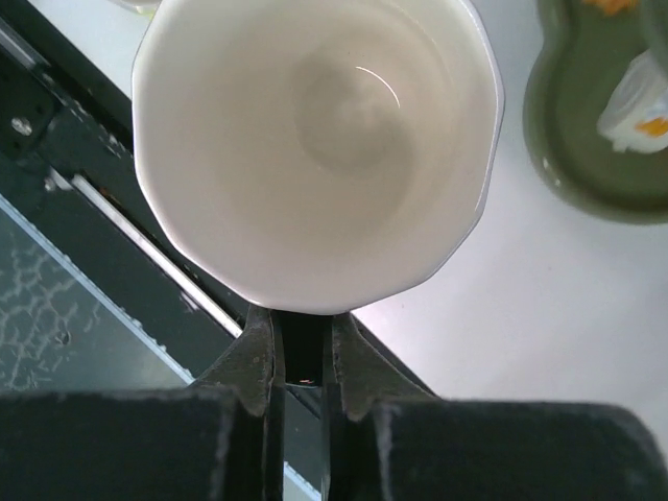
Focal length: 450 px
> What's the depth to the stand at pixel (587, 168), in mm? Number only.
331
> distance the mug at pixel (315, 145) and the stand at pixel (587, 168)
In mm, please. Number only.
283
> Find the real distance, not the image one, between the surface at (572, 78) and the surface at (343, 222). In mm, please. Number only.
289
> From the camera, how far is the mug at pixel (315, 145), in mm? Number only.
120
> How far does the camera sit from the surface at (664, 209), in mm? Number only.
326
